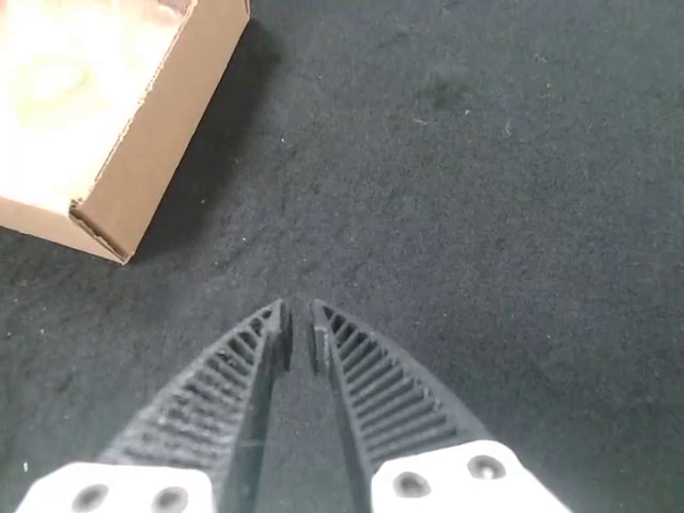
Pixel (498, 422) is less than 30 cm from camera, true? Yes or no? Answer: yes
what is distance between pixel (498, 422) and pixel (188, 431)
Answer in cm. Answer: 13.8 cm
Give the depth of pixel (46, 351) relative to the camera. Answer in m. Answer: 0.203 m
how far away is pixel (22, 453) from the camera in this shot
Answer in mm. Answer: 188 mm
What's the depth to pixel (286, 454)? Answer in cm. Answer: 18.6 cm
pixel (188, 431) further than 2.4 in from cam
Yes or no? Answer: yes
